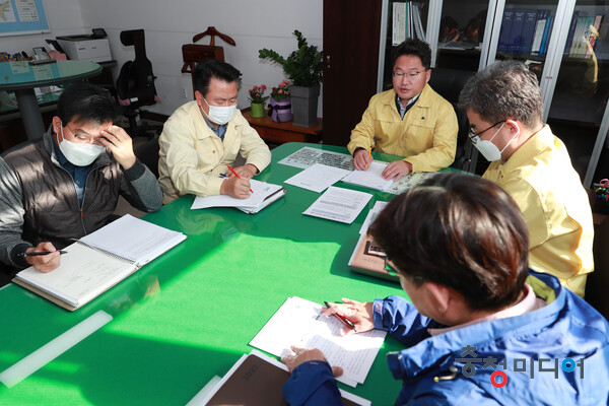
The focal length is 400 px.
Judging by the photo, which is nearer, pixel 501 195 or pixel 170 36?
pixel 501 195

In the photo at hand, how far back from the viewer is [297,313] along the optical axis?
106cm

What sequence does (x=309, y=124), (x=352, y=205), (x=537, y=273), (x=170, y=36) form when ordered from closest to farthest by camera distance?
1. (x=537, y=273)
2. (x=352, y=205)
3. (x=309, y=124)
4. (x=170, y=36)

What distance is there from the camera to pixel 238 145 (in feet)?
7.00

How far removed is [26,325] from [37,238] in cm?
64

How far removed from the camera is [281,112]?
3.82 metres

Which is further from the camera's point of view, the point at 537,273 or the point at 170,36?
the point at 170,36

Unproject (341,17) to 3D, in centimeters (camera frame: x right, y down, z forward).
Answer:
(29, -146, 314)

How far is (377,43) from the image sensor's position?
123 inches

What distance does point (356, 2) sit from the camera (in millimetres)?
3053

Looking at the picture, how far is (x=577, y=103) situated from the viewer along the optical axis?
116 inches

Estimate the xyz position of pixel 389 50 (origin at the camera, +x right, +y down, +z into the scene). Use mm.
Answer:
(690, -1244, 3242)

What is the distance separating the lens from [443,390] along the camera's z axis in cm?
63

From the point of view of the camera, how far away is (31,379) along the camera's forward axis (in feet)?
2.89

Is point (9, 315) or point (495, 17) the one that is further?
point (495, 17)

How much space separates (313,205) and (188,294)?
67 centimetres

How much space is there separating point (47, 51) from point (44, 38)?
0.74 feet

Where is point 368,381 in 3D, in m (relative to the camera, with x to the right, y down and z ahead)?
(0.14, 0.40, 0.88)

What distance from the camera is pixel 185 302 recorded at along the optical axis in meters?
1.10

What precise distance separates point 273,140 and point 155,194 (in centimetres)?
238

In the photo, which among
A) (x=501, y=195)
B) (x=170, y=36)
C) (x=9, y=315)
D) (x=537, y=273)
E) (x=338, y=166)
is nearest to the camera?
(x=501, y=195)

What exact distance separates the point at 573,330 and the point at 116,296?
1.09m

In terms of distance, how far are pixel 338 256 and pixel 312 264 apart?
99 mm
